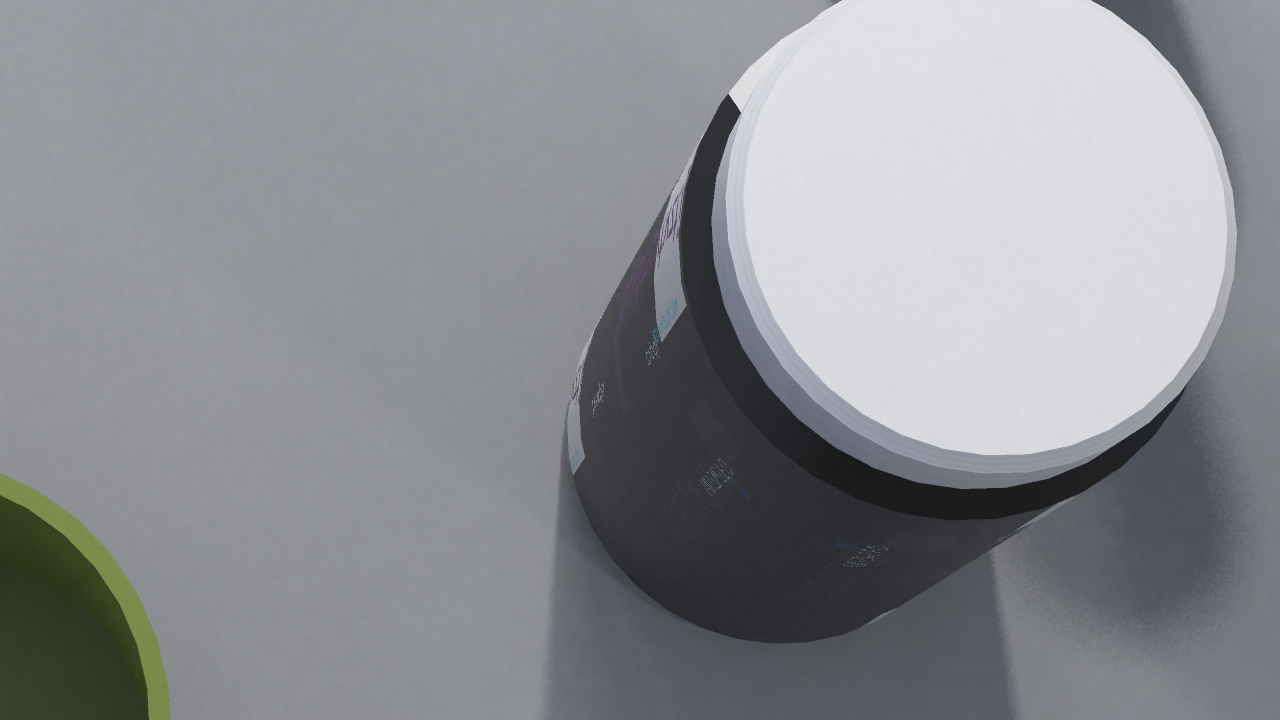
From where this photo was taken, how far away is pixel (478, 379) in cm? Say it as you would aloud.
fifty-three centimetres
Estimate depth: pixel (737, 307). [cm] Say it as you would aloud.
thirty-nine centimetres
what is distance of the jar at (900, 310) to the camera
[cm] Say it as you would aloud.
thirty-nine centimetres
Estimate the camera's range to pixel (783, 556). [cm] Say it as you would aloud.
forty-five centimetres
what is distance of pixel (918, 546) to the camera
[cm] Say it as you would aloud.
forty-two centimetres
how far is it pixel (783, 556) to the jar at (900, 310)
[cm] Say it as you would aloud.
seven centimetres
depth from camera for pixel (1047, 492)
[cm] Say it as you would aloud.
forty centimetres
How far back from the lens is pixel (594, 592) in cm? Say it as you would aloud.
fifty-three centimetres
